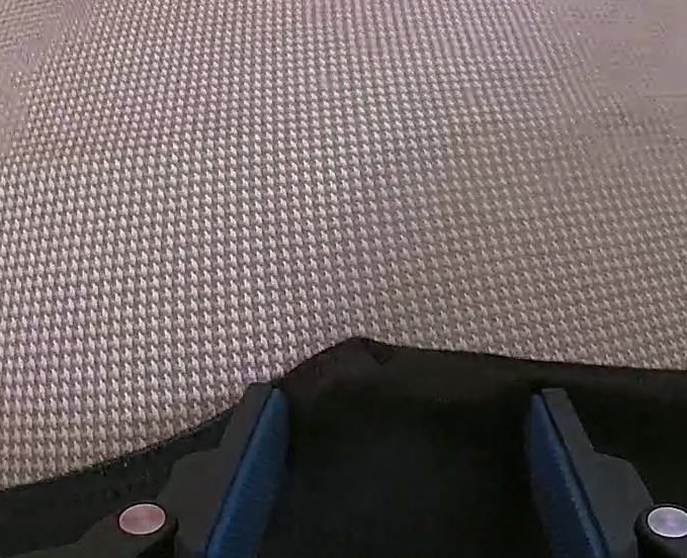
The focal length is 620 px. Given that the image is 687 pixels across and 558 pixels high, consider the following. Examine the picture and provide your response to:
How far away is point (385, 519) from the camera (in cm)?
11.6

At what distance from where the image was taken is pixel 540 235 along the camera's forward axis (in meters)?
0.150

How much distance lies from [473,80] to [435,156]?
0.032 metres

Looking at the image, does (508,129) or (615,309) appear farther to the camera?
(508,129)

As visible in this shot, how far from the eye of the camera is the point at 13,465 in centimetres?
12.1

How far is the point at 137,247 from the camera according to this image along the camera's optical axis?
0.145 meters

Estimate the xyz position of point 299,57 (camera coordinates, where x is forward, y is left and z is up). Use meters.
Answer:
(0.174, 0.014, 0.065)

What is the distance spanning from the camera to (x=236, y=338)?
0.136 m

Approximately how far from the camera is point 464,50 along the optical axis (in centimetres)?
17.7

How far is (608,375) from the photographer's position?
12.6 cm

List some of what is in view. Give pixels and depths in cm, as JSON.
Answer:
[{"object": "bed", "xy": [297, 81], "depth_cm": 17.0}]

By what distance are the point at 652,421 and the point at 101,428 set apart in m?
0.119

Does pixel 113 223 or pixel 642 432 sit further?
pixel 113 223

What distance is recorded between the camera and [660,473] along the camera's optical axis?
119 mm

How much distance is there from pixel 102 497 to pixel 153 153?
0.088 m

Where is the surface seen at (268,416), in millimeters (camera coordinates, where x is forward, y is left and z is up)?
(112, 14, -25)

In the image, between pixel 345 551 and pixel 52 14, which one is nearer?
pixel 345 551

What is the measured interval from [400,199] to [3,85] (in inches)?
5.07
